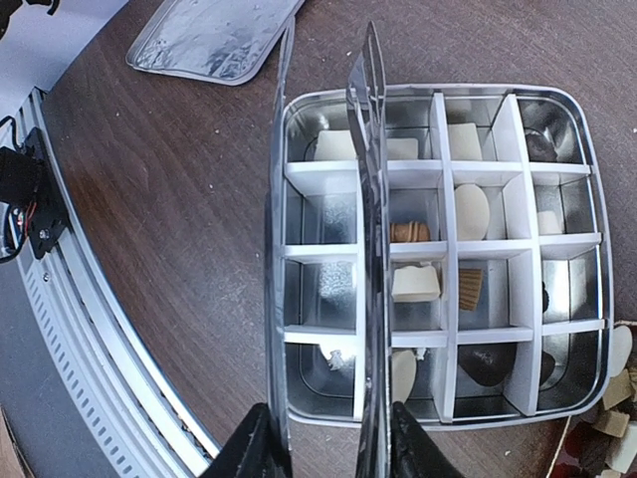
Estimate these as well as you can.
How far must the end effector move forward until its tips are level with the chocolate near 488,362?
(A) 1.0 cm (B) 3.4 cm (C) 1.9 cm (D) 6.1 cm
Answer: (D)
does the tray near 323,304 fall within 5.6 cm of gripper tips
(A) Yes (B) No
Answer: (B)
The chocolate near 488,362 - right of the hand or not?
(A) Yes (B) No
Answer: (A)
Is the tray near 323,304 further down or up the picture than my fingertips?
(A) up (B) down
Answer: (A)
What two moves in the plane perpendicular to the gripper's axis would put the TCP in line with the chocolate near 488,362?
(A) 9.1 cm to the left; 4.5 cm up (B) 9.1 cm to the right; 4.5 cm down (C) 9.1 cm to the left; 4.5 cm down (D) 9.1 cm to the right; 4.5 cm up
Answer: (B)
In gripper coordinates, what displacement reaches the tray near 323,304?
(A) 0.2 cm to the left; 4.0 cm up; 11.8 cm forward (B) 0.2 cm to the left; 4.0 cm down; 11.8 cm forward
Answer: (B)
